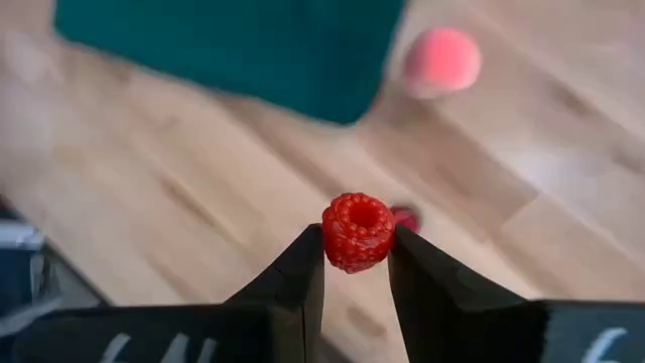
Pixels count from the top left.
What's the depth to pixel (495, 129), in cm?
16.6 cm.
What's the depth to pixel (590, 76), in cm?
14.4 cm.
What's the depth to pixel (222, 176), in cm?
25.3 cm.
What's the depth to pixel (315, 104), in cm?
18.8 cm.
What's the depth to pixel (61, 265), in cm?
41.8 cm.
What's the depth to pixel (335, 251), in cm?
9.7 cm.
